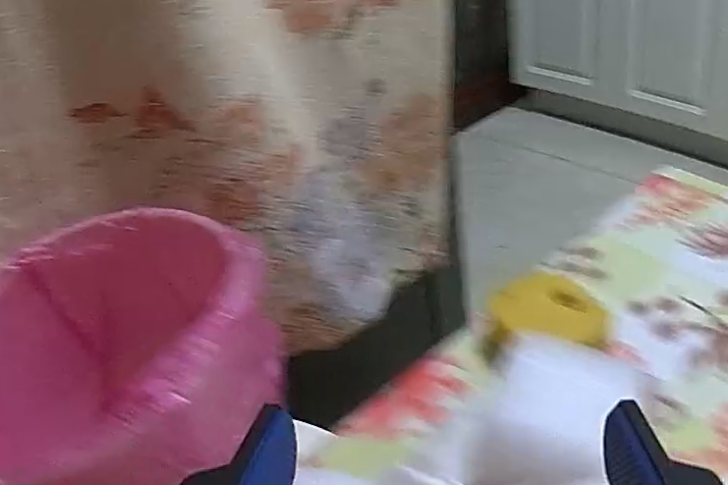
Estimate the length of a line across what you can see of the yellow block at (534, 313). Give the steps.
Actual size ≈ 6.7 cm
Endpoints: (487, 318), (604, 307)
Apparent size = √((604 − 487)² + (318 − 307)²) = 118 px
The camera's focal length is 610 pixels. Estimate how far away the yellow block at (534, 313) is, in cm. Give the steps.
Distance = focal length × actual size / apparent size = 610 × 6.7 / 118 = 34.6 cm
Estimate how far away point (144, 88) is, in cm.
38.8
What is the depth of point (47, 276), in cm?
37.3
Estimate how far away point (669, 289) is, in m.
0.387
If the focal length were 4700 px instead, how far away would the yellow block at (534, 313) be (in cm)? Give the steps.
Distance = focal length × actual size / apparent size = 4700 × 6.7 / 118 = 266.9 cm
